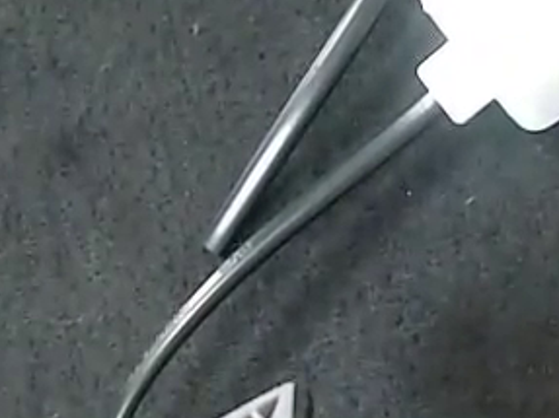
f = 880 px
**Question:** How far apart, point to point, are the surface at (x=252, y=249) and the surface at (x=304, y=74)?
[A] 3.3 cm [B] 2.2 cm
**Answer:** [A]

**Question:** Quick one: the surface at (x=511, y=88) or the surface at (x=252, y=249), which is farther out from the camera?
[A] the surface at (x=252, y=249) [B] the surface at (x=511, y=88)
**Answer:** [A]

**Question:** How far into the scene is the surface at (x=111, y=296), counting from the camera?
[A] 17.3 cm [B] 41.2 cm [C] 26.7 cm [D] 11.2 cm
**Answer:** [A]

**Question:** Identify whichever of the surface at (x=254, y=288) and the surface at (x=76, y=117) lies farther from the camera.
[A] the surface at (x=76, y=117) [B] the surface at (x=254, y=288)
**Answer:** [A]

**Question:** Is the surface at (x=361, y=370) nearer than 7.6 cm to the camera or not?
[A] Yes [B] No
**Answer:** [B]

